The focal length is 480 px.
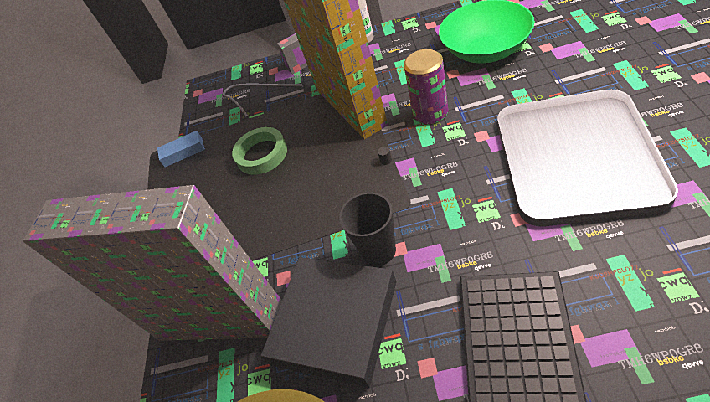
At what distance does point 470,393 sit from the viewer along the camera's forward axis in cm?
57.8

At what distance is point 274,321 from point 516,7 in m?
0.765

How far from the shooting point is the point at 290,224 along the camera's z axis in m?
0.822

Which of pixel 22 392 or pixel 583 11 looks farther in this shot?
pixel 22 392

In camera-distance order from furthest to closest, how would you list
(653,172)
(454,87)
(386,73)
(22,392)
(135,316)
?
1. (22,392)
2. (386,73)
3. (454,87)
4. (653,172)
5. (135,316)

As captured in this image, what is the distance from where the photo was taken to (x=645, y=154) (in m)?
0.741

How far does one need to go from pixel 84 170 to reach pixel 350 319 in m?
1.918

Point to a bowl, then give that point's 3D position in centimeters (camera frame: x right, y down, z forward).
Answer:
(486, 30), at (27.6, -35.6, 101.3)

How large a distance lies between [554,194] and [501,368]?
28.8 centimetres

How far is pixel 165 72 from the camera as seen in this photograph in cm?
248.7

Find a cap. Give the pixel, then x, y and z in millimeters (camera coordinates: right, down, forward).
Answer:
(384, 155), at (51, -79, 836)

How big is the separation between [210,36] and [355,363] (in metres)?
2.321

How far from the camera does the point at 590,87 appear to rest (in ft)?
2.811

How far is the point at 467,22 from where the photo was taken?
3.330 ft

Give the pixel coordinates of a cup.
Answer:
(368, 220)

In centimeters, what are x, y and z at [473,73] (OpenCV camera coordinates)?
(23.3, -25.1, 95.3)

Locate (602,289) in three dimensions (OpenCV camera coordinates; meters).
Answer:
(0.323, 0.115, 0.632)

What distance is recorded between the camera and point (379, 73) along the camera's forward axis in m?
1.022

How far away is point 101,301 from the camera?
5.414ft

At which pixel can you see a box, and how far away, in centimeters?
(331, 321), 65.3 centimeters

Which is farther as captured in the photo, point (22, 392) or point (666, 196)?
point (22, 392)
